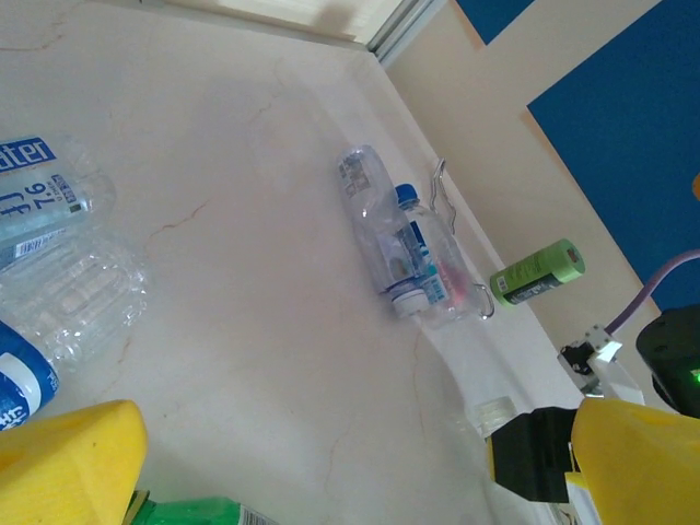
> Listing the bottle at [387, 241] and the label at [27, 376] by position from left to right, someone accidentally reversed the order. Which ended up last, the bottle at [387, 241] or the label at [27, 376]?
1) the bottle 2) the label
2
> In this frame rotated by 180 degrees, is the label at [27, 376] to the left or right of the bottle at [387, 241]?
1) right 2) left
1
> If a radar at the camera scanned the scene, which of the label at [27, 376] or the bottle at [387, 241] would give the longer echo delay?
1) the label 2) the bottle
2
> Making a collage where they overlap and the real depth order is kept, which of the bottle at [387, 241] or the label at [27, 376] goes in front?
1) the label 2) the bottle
1
